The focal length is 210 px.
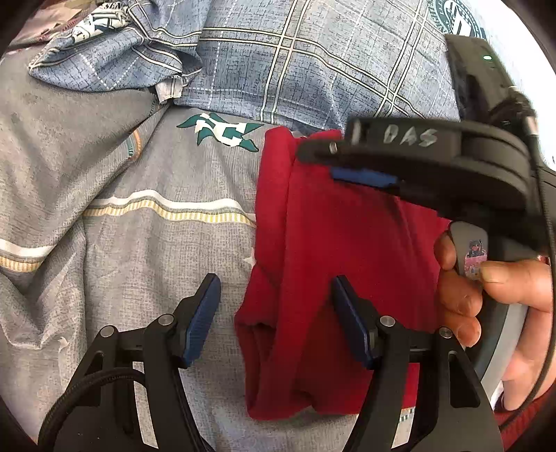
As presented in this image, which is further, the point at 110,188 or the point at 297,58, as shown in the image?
the point at 297,58

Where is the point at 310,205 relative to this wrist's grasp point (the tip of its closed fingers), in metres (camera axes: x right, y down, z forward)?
(0.024, -0.049, 0.011)

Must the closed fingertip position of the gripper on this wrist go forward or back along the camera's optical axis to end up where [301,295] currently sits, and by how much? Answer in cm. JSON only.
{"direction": "back", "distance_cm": 2.4}

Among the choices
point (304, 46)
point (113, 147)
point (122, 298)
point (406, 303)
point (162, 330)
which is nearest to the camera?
point (162, 330)

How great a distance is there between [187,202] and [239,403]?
0.446ft

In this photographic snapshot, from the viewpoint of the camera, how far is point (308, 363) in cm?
9.2

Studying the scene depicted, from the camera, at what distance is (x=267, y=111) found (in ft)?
0.834

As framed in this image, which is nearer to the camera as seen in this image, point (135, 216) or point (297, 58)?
point (135, 216)

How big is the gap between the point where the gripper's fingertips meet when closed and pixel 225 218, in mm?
54

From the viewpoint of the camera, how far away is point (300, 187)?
5.82 inches

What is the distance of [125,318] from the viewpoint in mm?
91

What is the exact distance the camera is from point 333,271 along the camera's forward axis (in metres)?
0.121

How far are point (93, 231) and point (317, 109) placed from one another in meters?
0.270

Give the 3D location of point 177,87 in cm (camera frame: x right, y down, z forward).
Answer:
(-11.5, -16.4, 19.3)

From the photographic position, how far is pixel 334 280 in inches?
4.38

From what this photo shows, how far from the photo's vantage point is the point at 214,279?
0.106m

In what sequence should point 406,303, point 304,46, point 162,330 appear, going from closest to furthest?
point 162,330
point 406,303
point 304,46

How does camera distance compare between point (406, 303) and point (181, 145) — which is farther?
point (181, 145)

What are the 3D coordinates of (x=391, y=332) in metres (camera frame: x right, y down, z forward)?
(0.044, 0.041, 0.065)

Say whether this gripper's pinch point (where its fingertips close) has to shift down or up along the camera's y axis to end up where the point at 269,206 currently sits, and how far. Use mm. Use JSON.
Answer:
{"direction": "up", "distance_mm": 48}

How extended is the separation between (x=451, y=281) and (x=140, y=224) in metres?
0.190

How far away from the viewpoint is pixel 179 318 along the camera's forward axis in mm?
74

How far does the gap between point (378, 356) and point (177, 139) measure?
22.8 cm

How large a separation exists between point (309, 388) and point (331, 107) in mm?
277

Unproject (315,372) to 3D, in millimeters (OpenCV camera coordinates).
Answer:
(21, 75, 90)

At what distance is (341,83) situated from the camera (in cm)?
21.1

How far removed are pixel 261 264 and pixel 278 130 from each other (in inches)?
4.50
